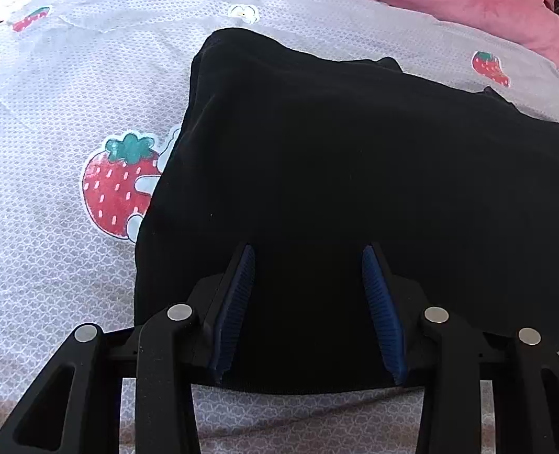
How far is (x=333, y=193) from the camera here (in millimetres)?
145

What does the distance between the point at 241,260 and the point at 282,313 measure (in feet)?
0.091

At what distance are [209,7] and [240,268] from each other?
11.89 inches

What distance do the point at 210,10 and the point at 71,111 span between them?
188 mm

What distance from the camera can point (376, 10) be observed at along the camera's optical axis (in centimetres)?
34.2

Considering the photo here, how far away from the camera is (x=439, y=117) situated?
19.5 cm

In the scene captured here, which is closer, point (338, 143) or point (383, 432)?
point (383, 432)

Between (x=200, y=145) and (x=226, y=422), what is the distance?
121 millimetres

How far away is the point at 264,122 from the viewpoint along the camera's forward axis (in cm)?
15.9

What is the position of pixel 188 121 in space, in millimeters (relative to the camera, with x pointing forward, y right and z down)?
(161, -50, -55)

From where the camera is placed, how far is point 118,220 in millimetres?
148

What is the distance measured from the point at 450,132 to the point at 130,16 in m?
0.315

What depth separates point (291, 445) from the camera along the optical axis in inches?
3.97

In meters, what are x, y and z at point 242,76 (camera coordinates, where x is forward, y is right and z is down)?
(0.172, -0.023, -0.087)

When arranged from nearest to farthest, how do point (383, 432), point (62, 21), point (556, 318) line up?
point (383, 432) < point (556, 318) < point (62, 21)

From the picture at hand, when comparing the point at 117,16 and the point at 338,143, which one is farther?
the point at 117,16

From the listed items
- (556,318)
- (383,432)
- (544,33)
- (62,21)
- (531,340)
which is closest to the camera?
(531,340)

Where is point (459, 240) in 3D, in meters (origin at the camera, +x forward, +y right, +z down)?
(0.148, 0.092, 0.010)

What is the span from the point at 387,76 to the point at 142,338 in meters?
0.236

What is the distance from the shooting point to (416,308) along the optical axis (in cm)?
8.1

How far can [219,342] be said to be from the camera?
7.5 cm

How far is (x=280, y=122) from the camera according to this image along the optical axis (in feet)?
0.526

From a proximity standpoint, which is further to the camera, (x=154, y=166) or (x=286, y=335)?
(x=154, y=166)
